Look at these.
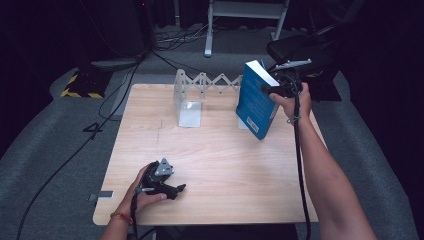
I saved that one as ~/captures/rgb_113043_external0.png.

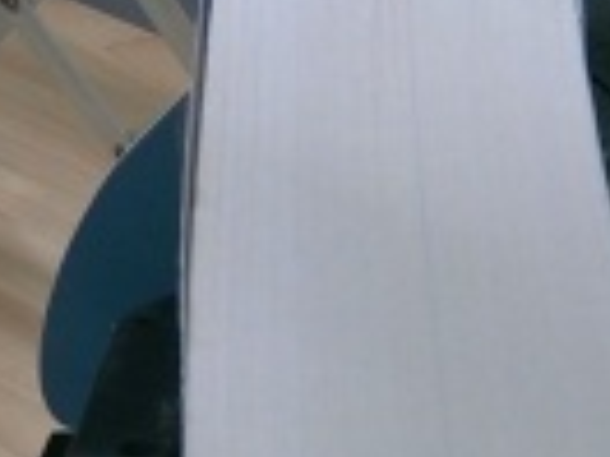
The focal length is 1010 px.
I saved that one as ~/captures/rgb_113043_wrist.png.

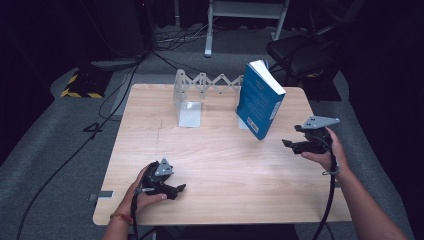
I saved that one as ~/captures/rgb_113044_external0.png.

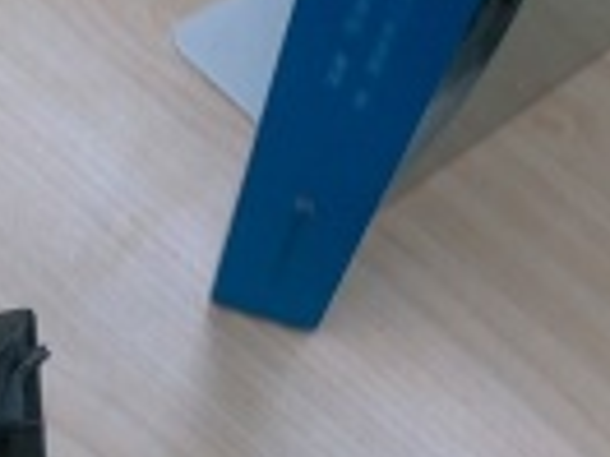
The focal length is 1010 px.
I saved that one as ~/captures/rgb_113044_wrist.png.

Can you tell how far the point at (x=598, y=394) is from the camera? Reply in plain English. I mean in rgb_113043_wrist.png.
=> That's 7.6 cm.
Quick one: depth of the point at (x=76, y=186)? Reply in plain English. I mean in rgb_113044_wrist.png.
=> About 26.1 cm.
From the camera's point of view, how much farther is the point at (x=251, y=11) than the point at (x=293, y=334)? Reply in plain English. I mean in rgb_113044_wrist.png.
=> Depth difference is 6.0 cm.
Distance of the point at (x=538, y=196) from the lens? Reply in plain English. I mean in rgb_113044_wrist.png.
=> Estimated at 29.1 cm.
